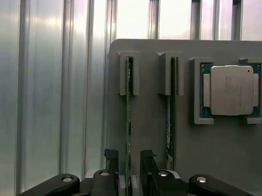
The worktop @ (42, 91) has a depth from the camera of 20 cm.
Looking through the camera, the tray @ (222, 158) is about 20 cm away.
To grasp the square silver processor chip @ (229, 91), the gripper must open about 4 cm.
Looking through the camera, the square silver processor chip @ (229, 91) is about 19 cm away.
